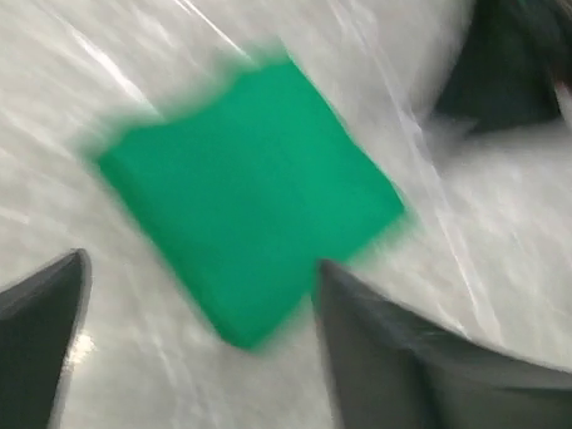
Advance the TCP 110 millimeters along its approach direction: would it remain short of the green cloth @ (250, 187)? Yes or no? Yes.
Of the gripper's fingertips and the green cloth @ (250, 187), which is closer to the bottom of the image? The gripper's fingertips.
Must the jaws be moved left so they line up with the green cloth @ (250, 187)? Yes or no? No.
